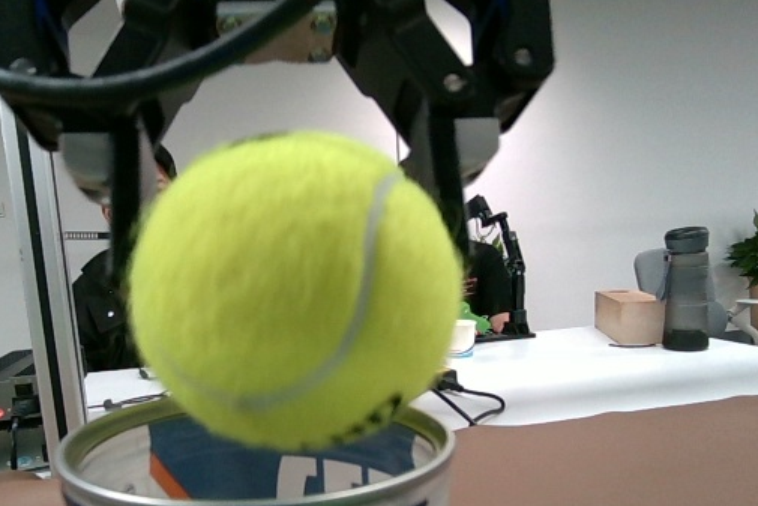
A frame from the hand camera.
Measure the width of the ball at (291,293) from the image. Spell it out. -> Five centimetres.
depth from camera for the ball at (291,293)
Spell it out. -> Nine centimetres.
